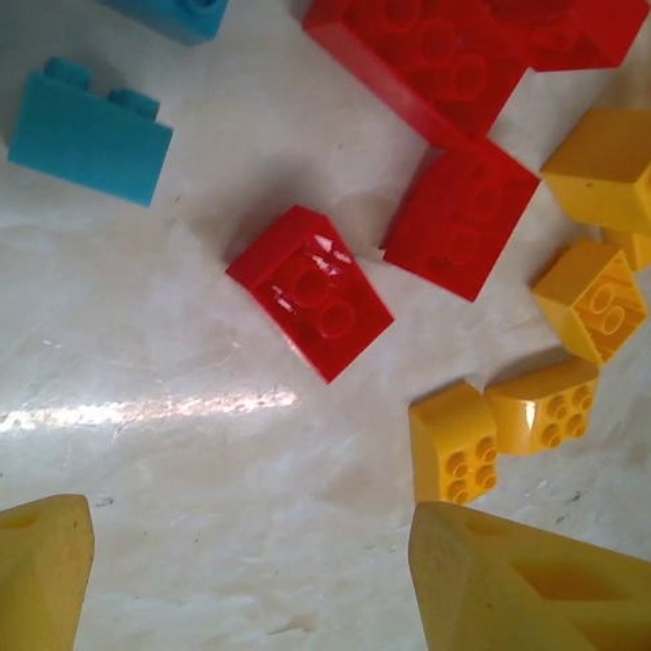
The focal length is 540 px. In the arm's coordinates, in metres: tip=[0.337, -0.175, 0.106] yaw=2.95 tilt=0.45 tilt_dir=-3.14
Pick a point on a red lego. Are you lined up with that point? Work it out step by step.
Red lego: pixel (309, 290)
Spot straight below the gripper: (130, 343)
Error right in the image: about 0.051 m
Error up in the image: about 0.017 m
Image right, in the arm's axes = (cos(yaw), sin(yaw)) = (cos(2.95), sin(2.95)) = (-0.982, 0.190)
Image up, in the arm's axes = (-sin(yaw), cos(yaw)) = (-0.190, -0.982)
Move = error right * image right + error up * image up = 0.051 * (-0.982, 0.190) + 0.017 * (-0.190, -0.982) = (-0.053, -0.007) m
New position = tip + move = (0.337, -0.175) + (-0.053, -0.007) = (0.284, -0.182) m
Distance to move = sqrt((-0.053)^2 + (-0.007)^2) = 0.053 m
Lined up (within 0.02 m)? 0.053 >= 0.02, so no
